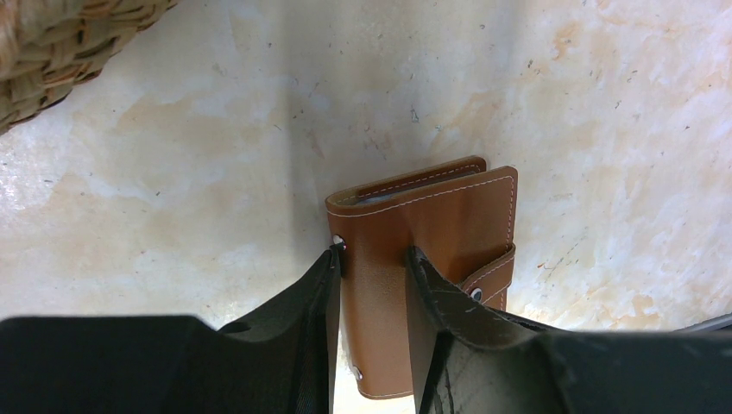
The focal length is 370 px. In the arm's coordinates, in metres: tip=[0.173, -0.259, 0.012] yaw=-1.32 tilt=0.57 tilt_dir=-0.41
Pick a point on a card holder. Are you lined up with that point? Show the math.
Card holder: pixel (440, 209)
Where the gripper would land: (372, 255)
Error right in the picture ≈ 0.025 m
Error up in the picture ≈ 0.018 m
Picture right, in the arm's axes = (cos(yaw), sin(yaw)) = (cos(-1.32), sin(-1.32)) = (0.248, -0.969)
Picture up, in the arm's axes = (-sin(yaw), cos(yaw)) = (0.969, 0.248)
Move = error right × picture right + error up × picture up = 0.025 × (0.248, -0.969) + 0.018 × (0.969, 0.248) = (0.024, -0.020) m
Target = tip + move = (0.173, -0.259) + (0.024, -0.020) = (0.197, -0.279) m
Distance to move = √(0.024² + (-0.020)²) = 0.031 m
Lined up (within 0.02 m)? 0.031 ≥ 0.02, so no
